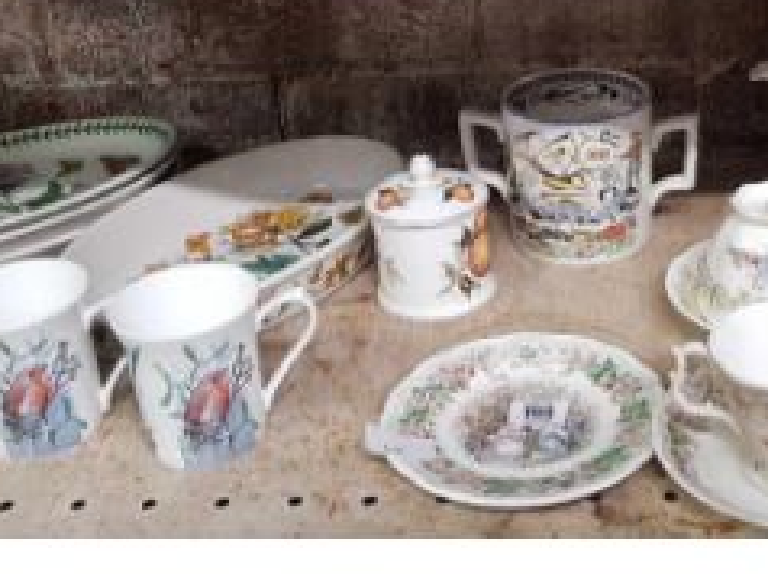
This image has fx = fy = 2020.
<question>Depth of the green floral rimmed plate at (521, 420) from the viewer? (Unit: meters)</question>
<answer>1.075</answer>
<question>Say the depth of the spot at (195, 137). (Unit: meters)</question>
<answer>1.406</answer>
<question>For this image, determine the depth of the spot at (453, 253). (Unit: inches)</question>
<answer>45.3</answer>
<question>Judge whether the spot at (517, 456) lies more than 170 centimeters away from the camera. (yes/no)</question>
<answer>no</answer>
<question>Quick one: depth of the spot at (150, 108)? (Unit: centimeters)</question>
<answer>139.4</answer>
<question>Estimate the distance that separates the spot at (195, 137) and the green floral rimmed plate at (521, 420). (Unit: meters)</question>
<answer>0.433</answer>
